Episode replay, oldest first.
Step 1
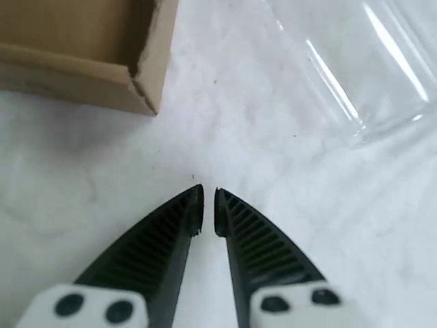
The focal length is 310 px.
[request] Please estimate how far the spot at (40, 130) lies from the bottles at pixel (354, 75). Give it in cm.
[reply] 18.5cm
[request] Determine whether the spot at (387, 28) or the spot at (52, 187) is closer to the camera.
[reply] The spot at (52, 187)
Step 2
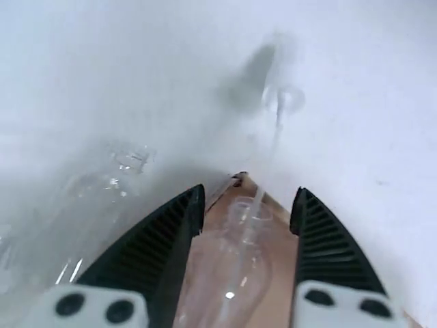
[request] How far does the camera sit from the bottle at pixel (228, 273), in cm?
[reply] 18.6cm
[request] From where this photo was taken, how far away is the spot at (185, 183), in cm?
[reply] 19.0cm
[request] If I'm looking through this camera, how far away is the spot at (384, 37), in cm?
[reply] 20.9cm
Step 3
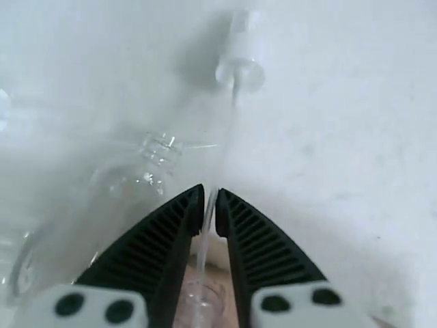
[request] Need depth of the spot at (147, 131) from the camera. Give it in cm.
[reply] 16.8cm
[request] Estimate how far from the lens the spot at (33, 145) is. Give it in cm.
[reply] 16.2cm
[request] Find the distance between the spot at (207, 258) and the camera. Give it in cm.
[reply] 15.9cm
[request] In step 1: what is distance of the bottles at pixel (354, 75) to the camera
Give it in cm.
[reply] 19.0cm
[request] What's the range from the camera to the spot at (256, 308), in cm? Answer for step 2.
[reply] 18.9cm
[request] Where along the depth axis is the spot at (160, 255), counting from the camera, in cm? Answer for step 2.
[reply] 9.8cm
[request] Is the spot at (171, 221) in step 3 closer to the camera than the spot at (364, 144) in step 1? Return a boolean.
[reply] True
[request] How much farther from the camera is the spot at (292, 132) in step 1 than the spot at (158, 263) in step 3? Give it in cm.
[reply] 9.0cm
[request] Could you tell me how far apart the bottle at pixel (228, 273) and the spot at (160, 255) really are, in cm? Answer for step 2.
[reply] 9.9cm
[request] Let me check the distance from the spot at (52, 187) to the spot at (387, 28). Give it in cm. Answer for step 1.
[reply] 22.1cm
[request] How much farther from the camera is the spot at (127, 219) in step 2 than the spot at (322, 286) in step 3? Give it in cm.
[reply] 10.6cm
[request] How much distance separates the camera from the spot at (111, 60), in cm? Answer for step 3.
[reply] 16.8cm
